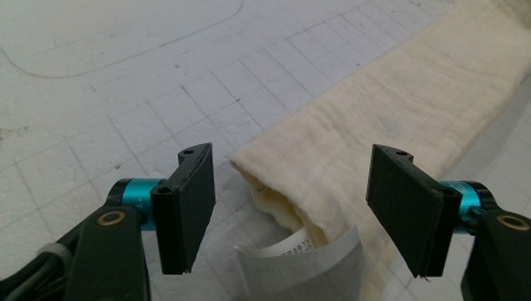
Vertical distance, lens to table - 12 cm
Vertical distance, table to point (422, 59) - 2 cm
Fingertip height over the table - 2 cm
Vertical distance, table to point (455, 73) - 2 cm
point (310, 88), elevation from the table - 0 cm
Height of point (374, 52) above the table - 0 cm
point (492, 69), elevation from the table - 2 cm
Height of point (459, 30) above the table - 2 cm
